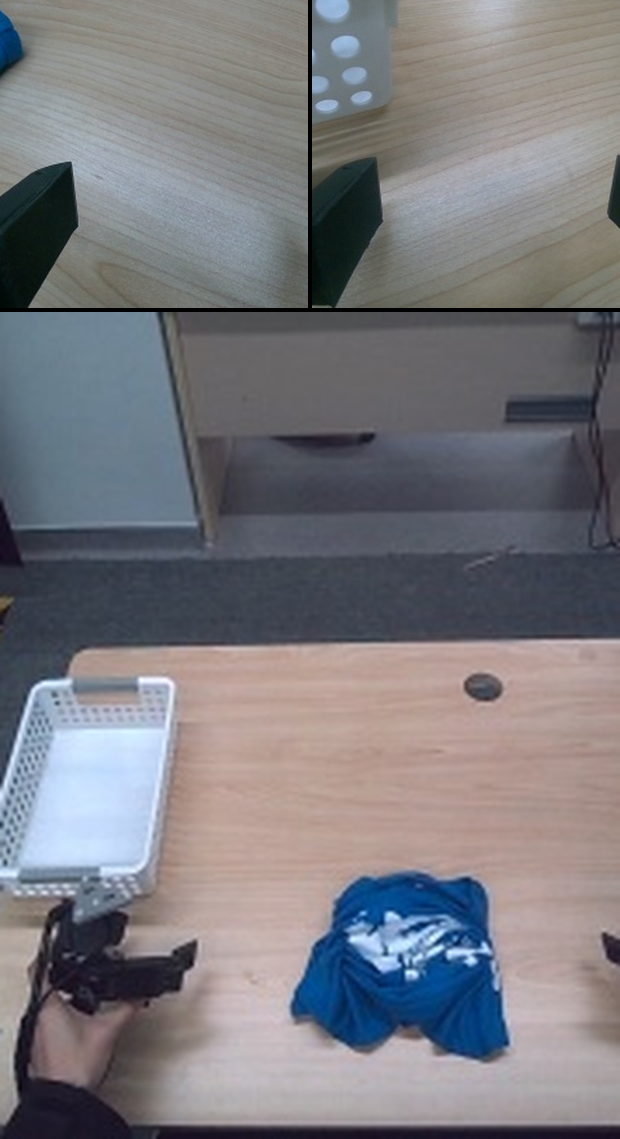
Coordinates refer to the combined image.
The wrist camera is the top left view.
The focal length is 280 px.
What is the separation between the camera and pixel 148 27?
0.587ft

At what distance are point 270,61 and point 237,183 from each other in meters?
0.079

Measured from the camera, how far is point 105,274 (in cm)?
11.5

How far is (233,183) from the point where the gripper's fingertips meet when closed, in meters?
0.024

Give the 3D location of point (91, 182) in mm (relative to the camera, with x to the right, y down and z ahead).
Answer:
(-29, 14, 134)

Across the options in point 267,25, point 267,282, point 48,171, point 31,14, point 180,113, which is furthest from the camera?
point 31,14

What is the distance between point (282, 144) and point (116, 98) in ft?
0.297

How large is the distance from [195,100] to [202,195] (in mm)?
53

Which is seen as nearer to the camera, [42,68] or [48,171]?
[48,171]

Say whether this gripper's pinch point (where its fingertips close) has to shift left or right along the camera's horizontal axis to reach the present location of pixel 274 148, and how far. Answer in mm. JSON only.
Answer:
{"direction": "right", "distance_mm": 39}

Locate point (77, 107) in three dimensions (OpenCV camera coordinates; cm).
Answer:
(-4.1, -2.6, 15.6)

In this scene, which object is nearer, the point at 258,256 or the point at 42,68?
the point at 258,256

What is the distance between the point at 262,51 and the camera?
0.158m

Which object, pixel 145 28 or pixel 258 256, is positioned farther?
pixel 145 28

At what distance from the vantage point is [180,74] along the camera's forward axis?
0.158m

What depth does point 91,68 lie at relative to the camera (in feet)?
0.551

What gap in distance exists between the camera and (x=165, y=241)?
117 millimetres

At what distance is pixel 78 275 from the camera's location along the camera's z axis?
116 millimetres

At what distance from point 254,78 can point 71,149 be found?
105 millimetres

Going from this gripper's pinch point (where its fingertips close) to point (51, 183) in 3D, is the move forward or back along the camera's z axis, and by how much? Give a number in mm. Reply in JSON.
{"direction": "back", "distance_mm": 36}

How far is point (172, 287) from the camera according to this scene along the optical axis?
0.109 metres

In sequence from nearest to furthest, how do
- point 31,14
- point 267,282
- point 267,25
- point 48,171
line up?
point 48,171, point 267,282, point 267,25, point 31,14

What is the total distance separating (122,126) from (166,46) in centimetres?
6.0

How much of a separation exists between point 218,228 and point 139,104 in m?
0.076

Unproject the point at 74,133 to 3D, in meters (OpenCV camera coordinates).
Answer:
(-0.041, -0.010, 0.148)

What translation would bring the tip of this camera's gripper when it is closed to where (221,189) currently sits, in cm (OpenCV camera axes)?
(1.2, 1.0, 1.3)

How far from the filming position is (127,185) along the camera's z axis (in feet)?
0.431
